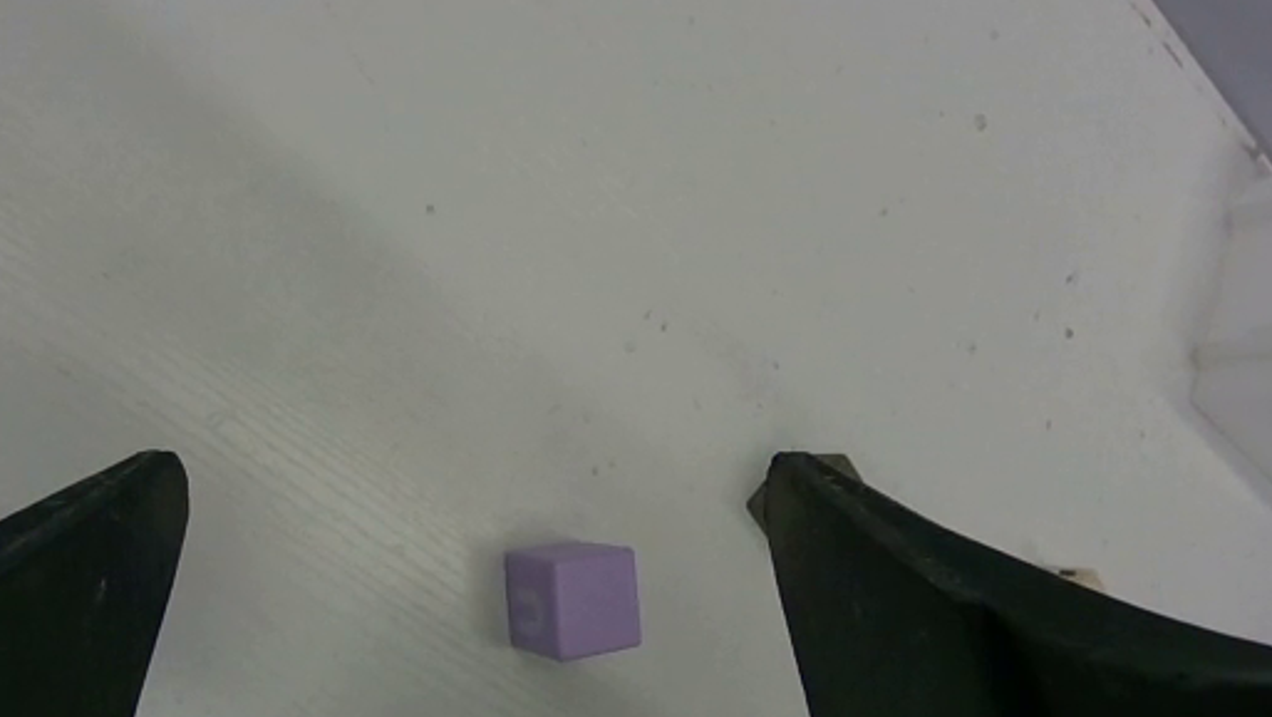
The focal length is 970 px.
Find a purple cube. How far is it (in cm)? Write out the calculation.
Position in the image: (571, 601)
Opposite edges: (506, 605), (637, 596)
Apparent size = √((637 - 506)² + (605 - 596)²) = 131 px
Real size ≈ 4.0 cm
Distance from the camera = focal length × real size / apparent size = 970 × 4.0 / 131 = 29.6 cm
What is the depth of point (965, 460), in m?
0.41
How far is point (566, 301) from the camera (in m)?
0.33
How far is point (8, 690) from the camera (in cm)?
10.5
